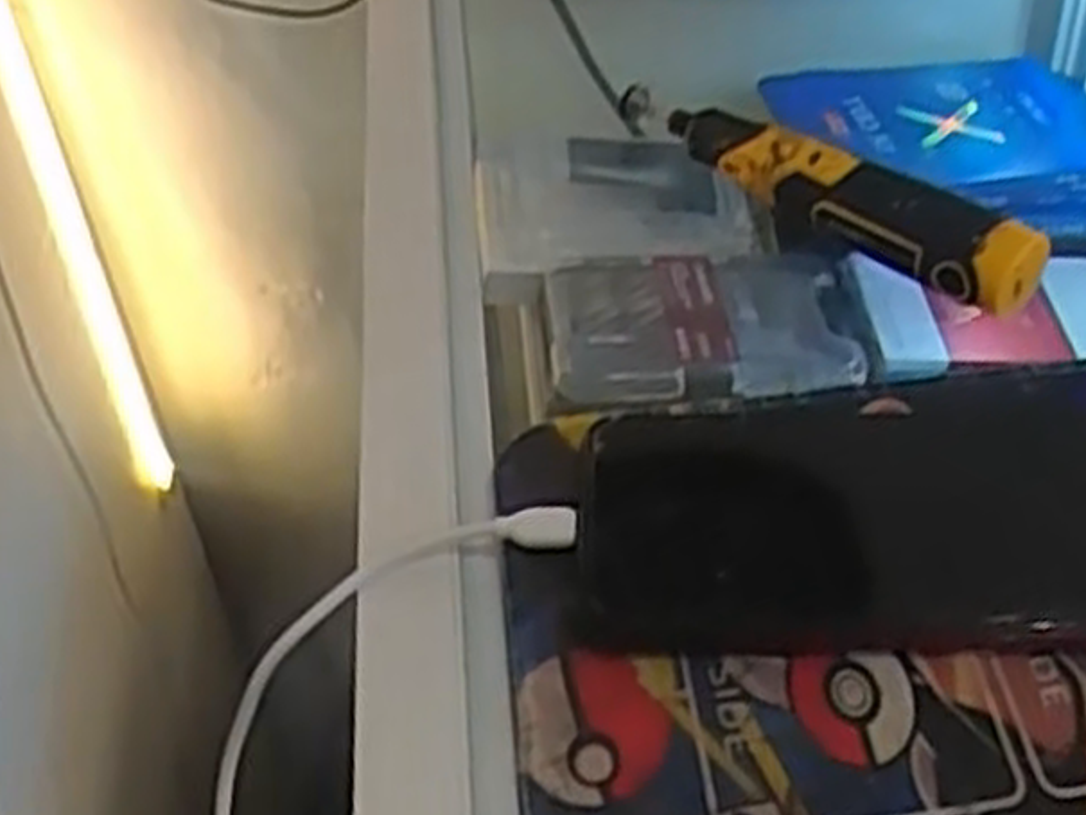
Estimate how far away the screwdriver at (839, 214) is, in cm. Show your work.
Edge pixels: (667, 130), (1040, 277)
True size across the line of sight ≈ 13.3 cm
Size in the image = √((1040 - 667)² + (277 - 130)²) = 401 px
Focal length ≈ 1440 px
Depth = focal length · true size / size in the image = 1440 · 13.3 / 401 = 47.8 cm
